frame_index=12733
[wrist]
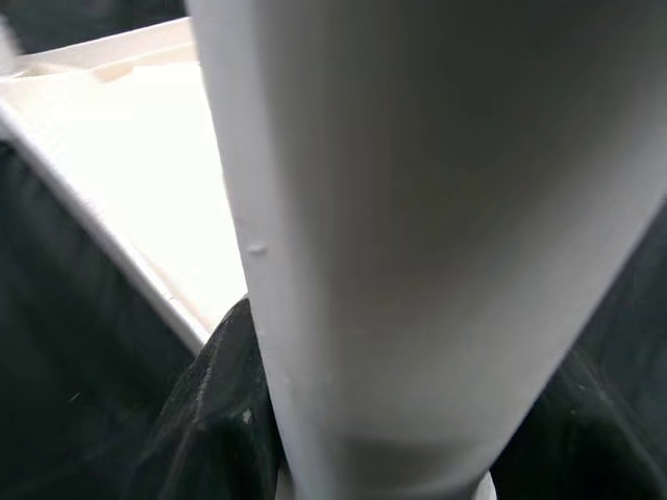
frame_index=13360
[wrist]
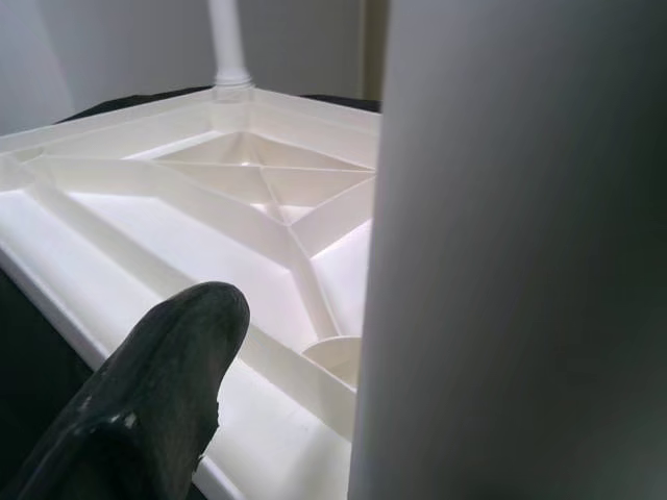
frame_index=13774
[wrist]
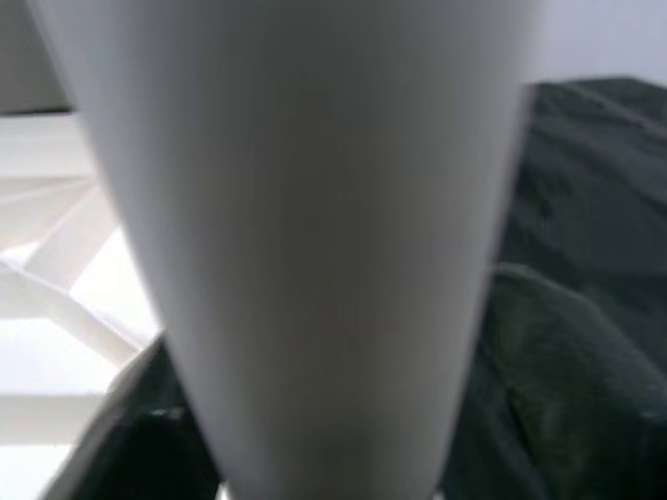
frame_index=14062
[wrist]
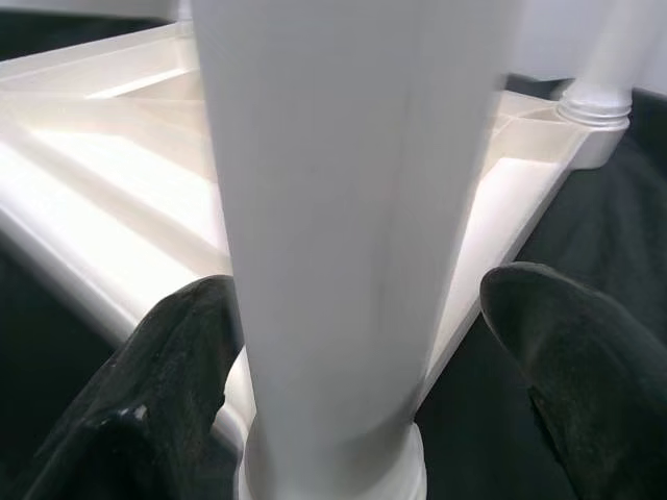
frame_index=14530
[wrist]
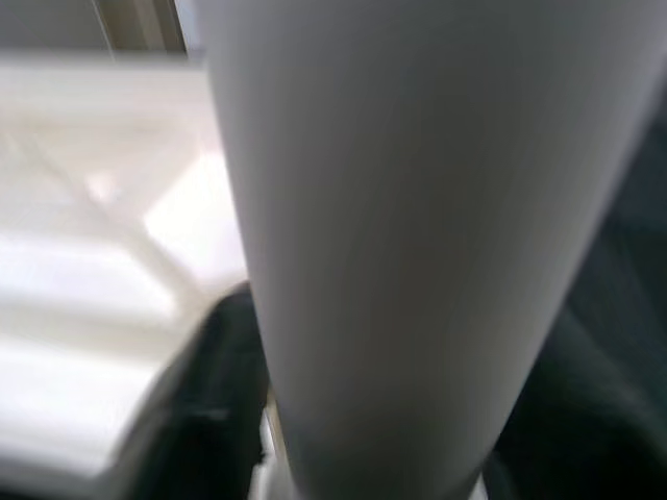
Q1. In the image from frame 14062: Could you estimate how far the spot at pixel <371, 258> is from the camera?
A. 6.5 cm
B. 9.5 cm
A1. A

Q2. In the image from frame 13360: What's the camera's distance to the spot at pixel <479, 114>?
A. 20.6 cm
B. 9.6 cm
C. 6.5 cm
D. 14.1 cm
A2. C

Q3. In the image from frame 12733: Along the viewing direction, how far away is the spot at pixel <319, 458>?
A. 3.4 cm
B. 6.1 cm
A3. B

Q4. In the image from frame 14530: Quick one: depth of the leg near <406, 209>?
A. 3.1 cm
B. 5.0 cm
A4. B

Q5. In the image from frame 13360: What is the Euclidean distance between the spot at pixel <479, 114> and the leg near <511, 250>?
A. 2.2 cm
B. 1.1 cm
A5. A

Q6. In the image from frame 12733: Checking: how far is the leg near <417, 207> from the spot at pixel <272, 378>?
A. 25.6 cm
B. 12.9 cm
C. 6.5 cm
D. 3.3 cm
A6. D

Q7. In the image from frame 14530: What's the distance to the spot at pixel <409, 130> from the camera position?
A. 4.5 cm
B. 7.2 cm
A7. A

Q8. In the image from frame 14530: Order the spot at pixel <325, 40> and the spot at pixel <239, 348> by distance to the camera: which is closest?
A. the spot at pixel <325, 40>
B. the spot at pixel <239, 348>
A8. A

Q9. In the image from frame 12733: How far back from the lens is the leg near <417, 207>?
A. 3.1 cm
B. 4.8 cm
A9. B

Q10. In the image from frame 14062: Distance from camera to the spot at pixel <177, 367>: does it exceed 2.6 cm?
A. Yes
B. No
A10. A

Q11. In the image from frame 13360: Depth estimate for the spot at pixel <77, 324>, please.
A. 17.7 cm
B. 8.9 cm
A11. A

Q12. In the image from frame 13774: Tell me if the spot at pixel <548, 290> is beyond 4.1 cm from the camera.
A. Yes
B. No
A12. A

